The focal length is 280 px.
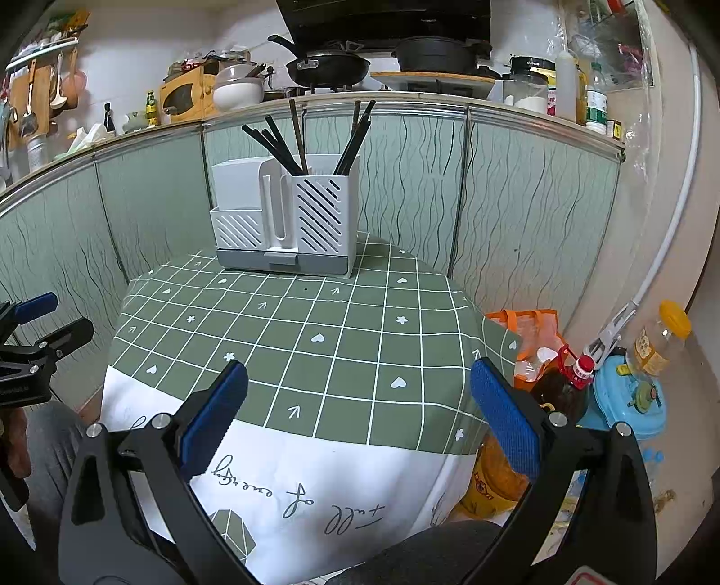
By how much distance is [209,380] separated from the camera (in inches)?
10.28

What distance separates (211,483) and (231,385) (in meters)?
0.16

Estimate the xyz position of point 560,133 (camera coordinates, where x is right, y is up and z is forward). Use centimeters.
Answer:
(48.7, 36.7, 44.8)

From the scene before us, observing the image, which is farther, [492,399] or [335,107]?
[335,107]

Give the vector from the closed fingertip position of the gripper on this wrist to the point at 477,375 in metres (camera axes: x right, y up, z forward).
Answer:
(0.051, -0.002, -0.021)

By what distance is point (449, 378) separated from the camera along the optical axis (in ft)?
0.89

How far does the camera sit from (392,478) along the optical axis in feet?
0.63

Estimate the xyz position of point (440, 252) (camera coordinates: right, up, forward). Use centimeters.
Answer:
(23.3, 9.7, 74.6)

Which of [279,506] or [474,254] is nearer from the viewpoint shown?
[279,506]

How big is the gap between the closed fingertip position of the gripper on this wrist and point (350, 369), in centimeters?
16.4

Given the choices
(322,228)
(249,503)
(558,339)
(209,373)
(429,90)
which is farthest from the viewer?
(429,90)

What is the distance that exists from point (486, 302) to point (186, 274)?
30.18 inches

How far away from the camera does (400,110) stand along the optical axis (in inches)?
22.86

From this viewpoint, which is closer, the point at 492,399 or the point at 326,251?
the point at 492,399

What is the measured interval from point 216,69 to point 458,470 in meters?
1.50

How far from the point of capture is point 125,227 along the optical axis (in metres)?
0.62

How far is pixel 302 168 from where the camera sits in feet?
1.17

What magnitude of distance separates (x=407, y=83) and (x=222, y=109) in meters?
0.65

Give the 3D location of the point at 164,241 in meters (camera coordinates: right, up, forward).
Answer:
(-0.672, 0.161, 0.788)

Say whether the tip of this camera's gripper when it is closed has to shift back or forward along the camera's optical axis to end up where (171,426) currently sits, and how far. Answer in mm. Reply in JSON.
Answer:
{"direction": "back", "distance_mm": 68}

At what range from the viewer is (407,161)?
64.9cm

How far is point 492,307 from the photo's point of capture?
75.6cm

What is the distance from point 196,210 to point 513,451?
111.5cm

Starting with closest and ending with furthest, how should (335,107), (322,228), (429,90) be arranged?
1. (322,228)
2. (335,107)
3. (429,90)

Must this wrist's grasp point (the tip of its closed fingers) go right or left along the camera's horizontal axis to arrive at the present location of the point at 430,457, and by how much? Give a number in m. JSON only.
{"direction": "right", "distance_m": 0.069}

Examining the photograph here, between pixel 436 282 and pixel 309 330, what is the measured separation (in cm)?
21.6

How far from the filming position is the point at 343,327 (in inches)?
13.33
